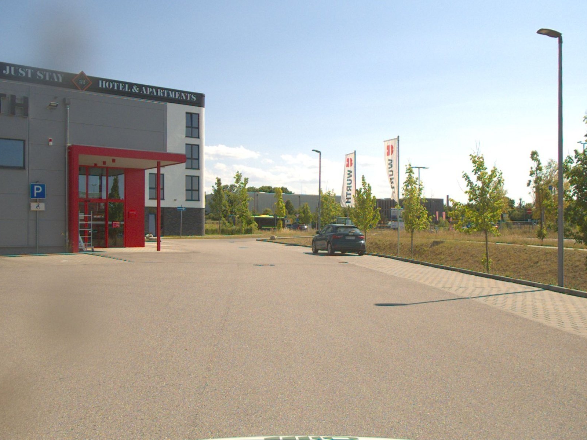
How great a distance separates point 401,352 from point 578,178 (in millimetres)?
15287

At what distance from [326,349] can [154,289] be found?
6861 millimetres

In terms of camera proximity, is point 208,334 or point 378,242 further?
point 378,242

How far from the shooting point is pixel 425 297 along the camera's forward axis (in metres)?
12.0

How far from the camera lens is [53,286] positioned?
13393 mm

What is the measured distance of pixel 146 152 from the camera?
26750 mm

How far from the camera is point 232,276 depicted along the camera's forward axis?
53.0 ft

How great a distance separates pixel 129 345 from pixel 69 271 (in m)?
10.8

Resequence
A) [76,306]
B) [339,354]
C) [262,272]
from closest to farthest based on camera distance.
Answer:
[339,354] < [76,306] < [262,272]

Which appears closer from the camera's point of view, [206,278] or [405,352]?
[405,352]

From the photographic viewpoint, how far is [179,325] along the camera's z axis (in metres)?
8.65

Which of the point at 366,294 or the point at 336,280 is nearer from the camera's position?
the point at 366,294

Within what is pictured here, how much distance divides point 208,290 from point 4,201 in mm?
14660

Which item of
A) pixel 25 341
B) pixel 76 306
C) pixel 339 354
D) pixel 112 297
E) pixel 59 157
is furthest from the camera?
pixel 59 157

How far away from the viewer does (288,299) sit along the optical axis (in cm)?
1149

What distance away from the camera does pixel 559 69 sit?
47.5 feet

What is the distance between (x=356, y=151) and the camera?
146 ft

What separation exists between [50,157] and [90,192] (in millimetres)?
5245

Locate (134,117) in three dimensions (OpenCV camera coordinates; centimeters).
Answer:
(-732, -448, 2711)

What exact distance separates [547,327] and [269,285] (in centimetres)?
697

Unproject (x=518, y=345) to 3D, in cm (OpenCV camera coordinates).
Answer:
(280, 149, 744)

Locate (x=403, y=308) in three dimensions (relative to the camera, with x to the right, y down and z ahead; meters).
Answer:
(1.92, 1.48, 10.47)

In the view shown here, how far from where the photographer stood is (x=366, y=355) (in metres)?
6.79
